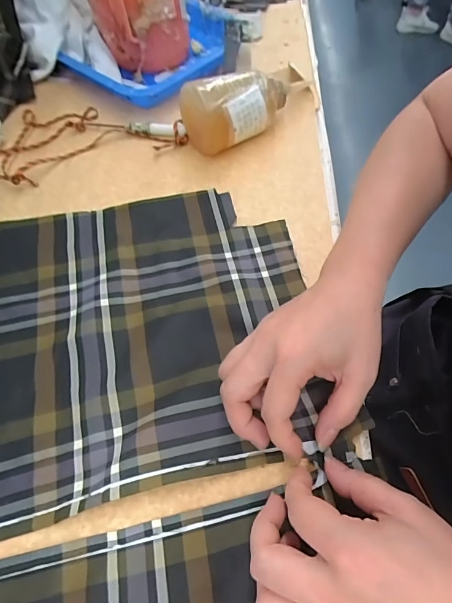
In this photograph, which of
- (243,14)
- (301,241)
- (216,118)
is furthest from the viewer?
(243,14)

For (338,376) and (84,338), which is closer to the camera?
(338,376)

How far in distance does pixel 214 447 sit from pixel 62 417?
0.372ft

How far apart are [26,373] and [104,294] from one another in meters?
0.08

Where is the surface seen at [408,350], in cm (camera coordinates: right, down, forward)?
(17.3, 4.7, 32.7)

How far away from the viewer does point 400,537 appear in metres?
0.16

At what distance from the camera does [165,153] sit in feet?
1.47

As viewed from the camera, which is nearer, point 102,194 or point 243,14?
point 102,194

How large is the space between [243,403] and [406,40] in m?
2.78

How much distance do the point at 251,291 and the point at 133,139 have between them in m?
0.25

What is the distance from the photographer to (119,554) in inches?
8.95

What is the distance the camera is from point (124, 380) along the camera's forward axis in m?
0.29

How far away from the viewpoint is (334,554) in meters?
0.16

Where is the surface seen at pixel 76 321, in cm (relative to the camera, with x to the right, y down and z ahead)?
(-11.8, 2.0, 32.7)

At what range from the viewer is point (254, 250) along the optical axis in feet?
1.16

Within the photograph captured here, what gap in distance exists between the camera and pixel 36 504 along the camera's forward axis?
25.1cm

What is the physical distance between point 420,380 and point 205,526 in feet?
0.69

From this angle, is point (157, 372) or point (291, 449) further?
point (157, 372)

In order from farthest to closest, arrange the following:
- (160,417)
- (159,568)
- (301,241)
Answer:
(301,241) → (160,417) → (159,568)

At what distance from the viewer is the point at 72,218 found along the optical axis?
1.302 feet

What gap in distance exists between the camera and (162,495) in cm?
24.6

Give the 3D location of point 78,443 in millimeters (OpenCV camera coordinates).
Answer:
(-100, 102, 271)

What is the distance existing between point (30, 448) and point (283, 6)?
0.70 m
